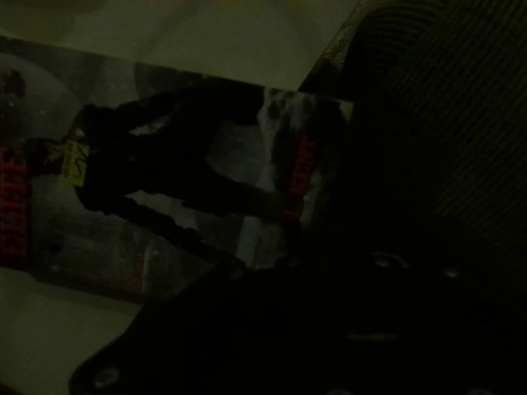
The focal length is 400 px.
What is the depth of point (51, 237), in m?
0.19
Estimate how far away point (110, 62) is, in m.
0.16
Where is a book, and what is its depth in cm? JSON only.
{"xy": [133, 173], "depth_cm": 17.5}
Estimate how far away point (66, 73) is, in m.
0.17
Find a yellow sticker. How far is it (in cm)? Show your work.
Position in the image: (77, 150)
Edges: (71, 184), (78, 143)
Span in pixels = √((78 − 71)² + (184 − 143)²) = 42 px
Real span ≈ 1.9 cm
Depth = focal length × real span ÷ span in pixels = 400 × 1.9 ÷ 42 = 18.1 cm
